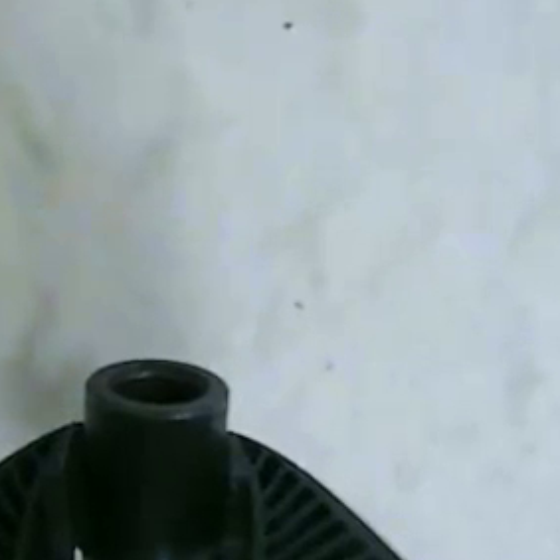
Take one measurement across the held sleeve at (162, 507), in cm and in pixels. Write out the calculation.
Physical size: about 1.9 cm
Edges: (85, 505), (227, 509)
Size in the image = sqrt((227 - 85)^2 + (509 - 505)^2) = 142 px
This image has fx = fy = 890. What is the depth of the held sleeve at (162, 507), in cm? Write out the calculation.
Depth = focal length * physical size / size in the image = 890 * 1.9 / 142 = 11.9 cm
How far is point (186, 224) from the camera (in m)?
0.132
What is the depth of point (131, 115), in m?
0.128
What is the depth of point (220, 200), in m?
0.132
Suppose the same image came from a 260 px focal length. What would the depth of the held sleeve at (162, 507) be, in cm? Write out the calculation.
Depth = focal length * physical size / size in the image = 260 * 1.9 / 142 = 3.5 cm
